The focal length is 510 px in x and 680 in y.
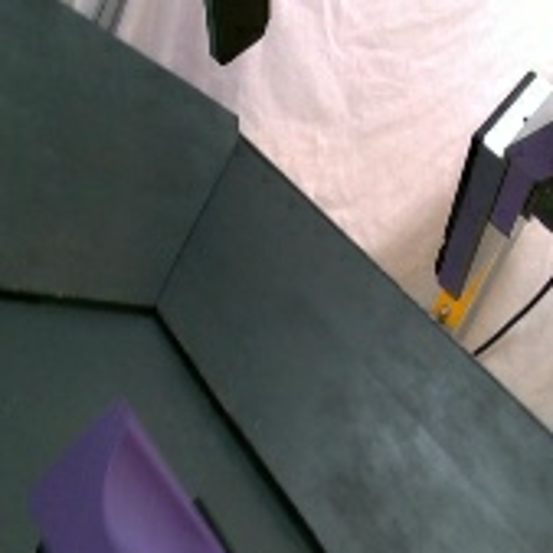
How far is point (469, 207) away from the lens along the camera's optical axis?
11.5cm

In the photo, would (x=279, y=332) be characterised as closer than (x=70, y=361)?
No

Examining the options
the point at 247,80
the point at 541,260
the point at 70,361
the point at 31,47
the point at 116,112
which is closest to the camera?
the point at 70,361

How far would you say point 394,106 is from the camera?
695 millimetres

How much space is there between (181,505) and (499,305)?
45.9 centimetres

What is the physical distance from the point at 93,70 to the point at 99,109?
0.094 ft

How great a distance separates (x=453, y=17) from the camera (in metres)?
0.679

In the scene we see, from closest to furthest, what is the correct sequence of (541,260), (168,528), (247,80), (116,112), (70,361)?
(168,528)
(70,361)
(116,112)
(541,260)
(247,80)

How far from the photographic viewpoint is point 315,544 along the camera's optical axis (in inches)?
16.15

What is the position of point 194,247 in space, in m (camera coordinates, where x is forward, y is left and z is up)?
(0.566, 0.089, 0.025)

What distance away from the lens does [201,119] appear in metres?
0.605

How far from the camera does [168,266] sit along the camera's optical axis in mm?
548

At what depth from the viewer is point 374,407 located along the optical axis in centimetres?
45.9

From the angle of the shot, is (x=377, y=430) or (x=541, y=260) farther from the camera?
(x=541, y=260)

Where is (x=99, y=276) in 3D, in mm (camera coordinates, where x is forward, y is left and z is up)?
(476, 160, 1)

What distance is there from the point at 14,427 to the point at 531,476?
1.277 feet

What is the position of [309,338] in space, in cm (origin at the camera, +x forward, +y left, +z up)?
(49.7, -3.2, -4.4)

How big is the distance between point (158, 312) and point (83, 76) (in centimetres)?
18.4

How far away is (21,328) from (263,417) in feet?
0.662

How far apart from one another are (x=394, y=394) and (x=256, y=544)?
162 mm

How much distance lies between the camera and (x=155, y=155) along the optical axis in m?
0.543

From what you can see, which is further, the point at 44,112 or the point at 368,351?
the point at 368,351

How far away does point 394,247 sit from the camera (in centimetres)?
66.0
